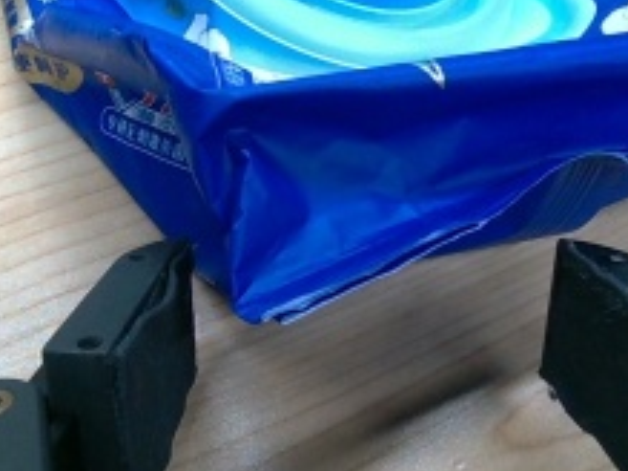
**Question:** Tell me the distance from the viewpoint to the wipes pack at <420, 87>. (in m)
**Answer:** 0.08 meters.

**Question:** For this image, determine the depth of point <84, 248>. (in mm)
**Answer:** 123 millimeters.

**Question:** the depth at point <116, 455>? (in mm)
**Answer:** 67 millimeters.

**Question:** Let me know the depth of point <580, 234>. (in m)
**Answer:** 0.13 meters.

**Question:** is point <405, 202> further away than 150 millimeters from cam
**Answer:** Nope.

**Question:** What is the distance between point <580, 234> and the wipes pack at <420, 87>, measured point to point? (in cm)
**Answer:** 7 centimeters.

